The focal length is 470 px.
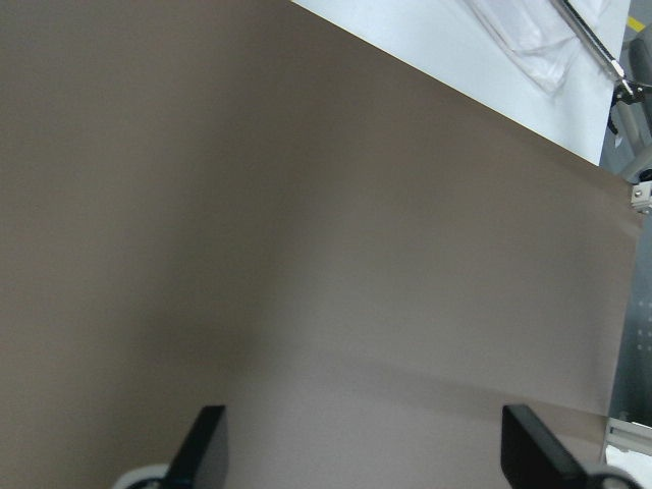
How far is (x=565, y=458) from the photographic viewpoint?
4.40 inches

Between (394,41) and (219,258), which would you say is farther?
(394,41)

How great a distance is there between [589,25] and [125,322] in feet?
2.469

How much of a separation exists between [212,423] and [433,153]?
46.4 cm

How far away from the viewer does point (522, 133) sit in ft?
1.962

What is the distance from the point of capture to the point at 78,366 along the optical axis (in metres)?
0.369

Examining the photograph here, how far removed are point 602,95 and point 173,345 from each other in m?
0.663

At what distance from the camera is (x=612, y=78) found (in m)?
0.688

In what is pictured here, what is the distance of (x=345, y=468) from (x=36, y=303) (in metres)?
0.305

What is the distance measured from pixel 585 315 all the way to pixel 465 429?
9.01 inches

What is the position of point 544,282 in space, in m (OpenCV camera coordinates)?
(0.265, 0.049, 0.575)

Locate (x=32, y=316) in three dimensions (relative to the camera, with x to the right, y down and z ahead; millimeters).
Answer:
(-229, 57, 365)

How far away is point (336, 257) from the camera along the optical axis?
47.6 centimetres

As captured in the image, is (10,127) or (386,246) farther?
(386,246)

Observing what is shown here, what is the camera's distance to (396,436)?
0.468m

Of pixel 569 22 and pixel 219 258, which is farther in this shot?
pixel 569 22

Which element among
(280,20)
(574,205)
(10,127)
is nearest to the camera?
(10,127)

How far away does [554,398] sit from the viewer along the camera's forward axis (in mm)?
551

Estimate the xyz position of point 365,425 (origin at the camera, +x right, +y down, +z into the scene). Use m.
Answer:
(0.037, 0.178, 0.459)

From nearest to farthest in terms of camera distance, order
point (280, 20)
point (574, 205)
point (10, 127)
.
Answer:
point (10, 127) < point (280, 20) < point (574, 205)

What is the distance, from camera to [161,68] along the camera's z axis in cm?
44.2

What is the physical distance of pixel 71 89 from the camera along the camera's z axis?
16.15 inches

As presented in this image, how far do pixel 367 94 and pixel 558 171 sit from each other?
28.1 centimetres
